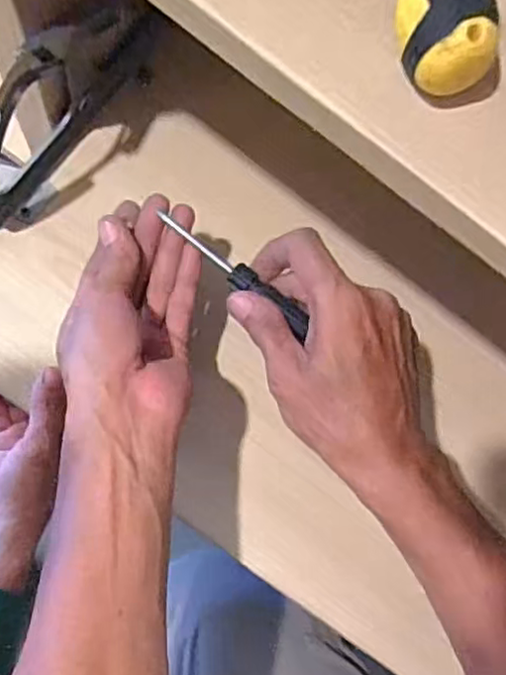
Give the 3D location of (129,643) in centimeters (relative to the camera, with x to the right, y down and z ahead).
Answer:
(-6.1, 15.0, 29.4)

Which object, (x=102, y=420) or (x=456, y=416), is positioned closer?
(x=102, y=420)

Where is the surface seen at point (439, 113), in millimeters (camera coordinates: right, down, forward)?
(75, -87, 289)

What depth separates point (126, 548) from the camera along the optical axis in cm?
31.3

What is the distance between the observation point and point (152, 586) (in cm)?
31.6

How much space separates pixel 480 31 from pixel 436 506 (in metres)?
0.216

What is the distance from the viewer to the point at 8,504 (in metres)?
0.421

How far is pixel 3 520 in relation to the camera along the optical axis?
16.75 inches

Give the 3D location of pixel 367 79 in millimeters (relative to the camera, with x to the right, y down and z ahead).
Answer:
(46, -101, 291)

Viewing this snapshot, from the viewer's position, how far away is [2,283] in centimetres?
48.0

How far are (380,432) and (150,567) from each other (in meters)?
0.145

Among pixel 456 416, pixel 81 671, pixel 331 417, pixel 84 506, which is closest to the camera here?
pixel 81 671

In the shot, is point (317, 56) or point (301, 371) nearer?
point (317, 56)

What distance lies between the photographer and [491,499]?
500mm

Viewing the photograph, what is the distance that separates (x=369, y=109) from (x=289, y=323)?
148 mm

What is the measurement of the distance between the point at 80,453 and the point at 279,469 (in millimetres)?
186

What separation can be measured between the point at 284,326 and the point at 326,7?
0.543 feet

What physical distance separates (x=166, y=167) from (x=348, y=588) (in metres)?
0.349

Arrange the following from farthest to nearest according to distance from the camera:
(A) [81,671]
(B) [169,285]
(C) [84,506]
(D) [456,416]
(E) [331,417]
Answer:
(D) [456,416] → (B) [169,285] → (E) [331,417] → (C) [84,506] → (A) [81,671]

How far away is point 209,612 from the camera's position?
0.525 metres

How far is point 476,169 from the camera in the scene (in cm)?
28.8

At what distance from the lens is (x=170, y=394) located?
0.361 meters

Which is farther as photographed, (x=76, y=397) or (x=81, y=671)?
(x=76, y=397)
